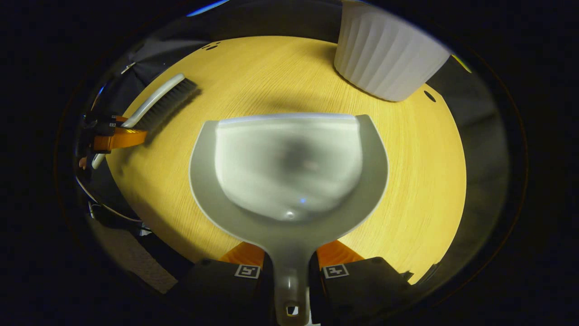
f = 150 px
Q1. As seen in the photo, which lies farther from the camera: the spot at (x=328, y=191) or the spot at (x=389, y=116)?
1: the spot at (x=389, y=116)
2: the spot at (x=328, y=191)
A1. 1

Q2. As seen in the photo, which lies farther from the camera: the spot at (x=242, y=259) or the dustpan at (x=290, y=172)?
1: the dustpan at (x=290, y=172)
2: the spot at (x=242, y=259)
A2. 1

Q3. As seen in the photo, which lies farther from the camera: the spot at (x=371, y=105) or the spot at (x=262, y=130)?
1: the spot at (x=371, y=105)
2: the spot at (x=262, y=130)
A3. 1

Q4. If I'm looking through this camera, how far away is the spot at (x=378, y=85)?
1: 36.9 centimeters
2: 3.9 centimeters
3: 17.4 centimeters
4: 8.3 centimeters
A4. 3

